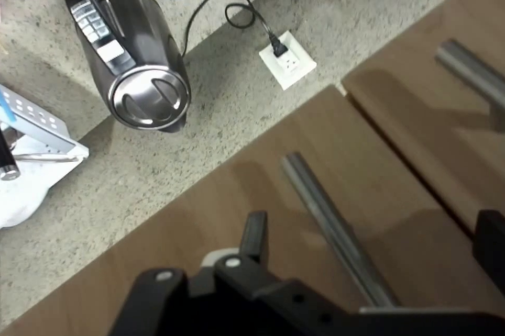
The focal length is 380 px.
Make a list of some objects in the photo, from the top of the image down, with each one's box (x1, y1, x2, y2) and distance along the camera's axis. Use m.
1. stainless steel electric appliance: [66, 0, 191, 132]; 0.542 m
2. white power outlet: [259, 31, 317, 90]; 0.677 m
3. metal cabinet handle: [282, 152, 398, 308]; 0.183 m

